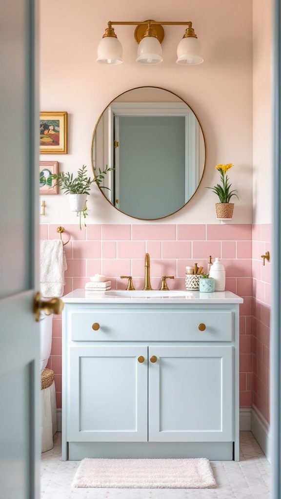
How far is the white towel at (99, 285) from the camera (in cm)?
297.3
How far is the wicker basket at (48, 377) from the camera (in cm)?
293.4
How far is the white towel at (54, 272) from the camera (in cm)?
308.6
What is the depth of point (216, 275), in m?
3.008
